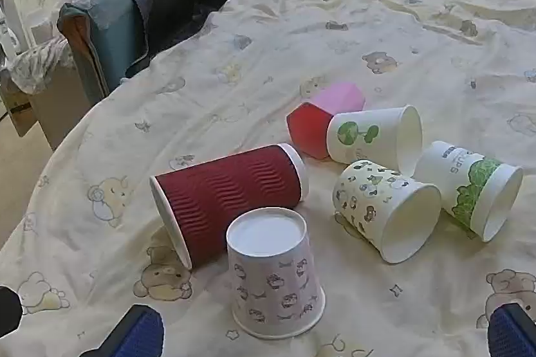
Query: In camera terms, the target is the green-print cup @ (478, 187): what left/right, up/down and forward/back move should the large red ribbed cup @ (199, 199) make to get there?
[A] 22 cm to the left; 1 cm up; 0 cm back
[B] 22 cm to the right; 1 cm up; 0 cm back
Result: [B]
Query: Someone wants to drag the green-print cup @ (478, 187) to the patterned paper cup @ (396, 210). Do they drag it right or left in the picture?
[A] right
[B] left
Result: [B]
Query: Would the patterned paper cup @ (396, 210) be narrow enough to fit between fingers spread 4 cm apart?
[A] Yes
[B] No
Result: [B]
